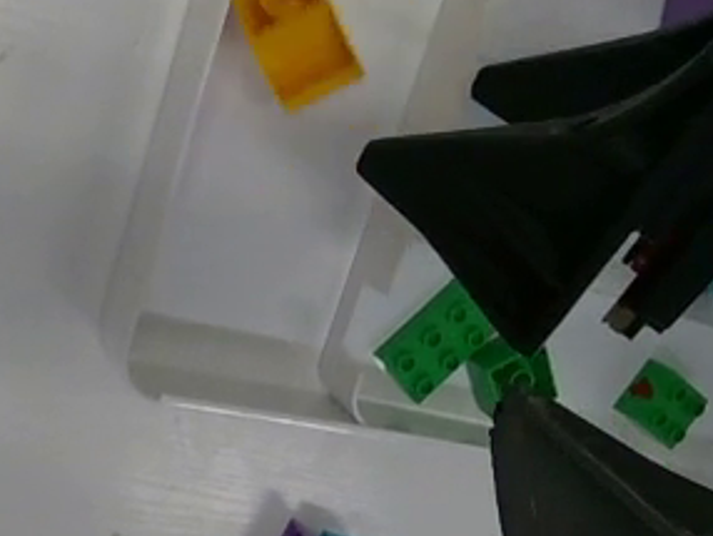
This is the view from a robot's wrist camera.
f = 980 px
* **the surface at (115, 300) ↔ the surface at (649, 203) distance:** 21.9 cm
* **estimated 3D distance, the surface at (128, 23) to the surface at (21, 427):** 16.7 cm
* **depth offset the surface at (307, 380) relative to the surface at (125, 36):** 7.0 cm
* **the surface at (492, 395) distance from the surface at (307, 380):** 8.7 cm
